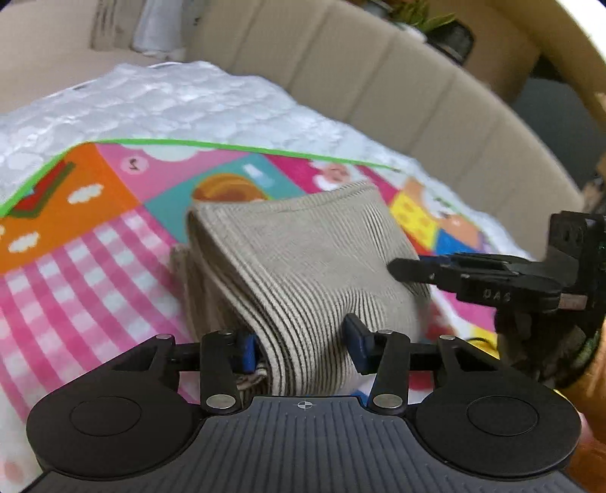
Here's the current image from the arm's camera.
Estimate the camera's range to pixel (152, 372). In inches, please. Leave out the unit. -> 2.7
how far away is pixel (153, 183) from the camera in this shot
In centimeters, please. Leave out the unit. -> 24.3
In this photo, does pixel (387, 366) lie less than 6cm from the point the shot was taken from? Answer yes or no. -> no
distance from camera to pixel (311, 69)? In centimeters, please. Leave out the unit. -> 62.7
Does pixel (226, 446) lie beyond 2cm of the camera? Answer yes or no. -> yes
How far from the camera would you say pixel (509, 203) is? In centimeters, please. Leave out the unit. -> 70.6
